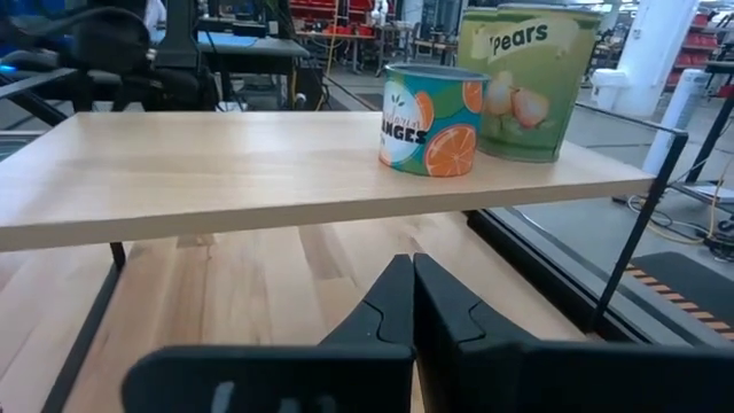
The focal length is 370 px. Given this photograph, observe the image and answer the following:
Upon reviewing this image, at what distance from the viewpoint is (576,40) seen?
236 mm

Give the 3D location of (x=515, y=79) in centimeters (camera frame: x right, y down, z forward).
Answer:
(10.2, -9.0, 25.8)

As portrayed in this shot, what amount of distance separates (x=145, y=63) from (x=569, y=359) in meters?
0.49

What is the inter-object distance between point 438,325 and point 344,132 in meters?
0.25

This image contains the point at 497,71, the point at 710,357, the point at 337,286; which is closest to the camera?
the point at 710,357

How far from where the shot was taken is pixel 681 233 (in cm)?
224.1

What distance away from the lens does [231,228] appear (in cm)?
18.1

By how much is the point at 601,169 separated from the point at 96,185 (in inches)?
12.71

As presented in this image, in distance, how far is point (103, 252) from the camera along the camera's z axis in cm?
38.9

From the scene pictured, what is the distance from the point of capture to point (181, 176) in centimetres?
20.7

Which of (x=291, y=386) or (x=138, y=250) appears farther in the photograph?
(x=138, y=250)

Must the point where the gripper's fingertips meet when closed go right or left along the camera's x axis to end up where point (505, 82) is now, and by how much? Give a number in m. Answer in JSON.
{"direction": "right", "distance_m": 0.086}

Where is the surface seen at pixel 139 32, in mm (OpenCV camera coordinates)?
(-238, -182, 380)

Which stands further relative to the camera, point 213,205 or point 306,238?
point 306,238

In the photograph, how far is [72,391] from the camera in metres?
0.25

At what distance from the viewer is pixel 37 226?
155 mm

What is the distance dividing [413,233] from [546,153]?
0.24 meters

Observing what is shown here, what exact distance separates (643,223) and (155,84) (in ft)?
1.67

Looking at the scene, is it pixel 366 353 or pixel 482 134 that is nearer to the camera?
pixel 366 353

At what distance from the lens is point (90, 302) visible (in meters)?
0.33

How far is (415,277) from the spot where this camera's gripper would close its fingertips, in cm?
2.2

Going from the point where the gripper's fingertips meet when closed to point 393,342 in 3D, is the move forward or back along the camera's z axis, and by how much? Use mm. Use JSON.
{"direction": "back", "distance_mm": 50}

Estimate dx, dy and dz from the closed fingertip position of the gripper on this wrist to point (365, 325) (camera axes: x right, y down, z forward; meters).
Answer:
(-0.011, 0.002, -0.045)

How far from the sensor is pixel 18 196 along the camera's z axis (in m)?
0.17

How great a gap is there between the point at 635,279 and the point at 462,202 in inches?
79.19

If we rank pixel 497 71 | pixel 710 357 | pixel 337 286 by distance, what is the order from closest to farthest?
pixel 710 357 → pixel 497 71 → pixel 337 286

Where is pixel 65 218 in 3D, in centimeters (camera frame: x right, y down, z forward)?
(-13.2, 0.4, 16.0)
